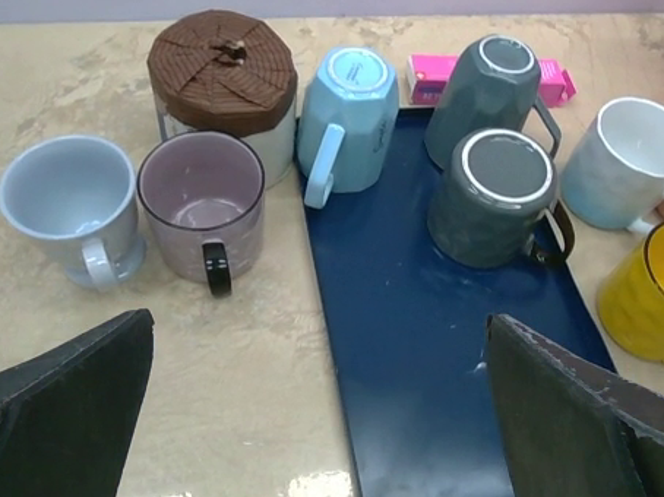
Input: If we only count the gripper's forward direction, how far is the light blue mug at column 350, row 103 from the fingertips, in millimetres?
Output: 278 millimetres
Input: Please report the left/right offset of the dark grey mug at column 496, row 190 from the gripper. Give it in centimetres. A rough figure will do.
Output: 12 centimetres right
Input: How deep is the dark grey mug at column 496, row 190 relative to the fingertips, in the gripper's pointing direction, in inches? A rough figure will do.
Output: 9 inches
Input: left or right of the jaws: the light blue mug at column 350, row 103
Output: Right
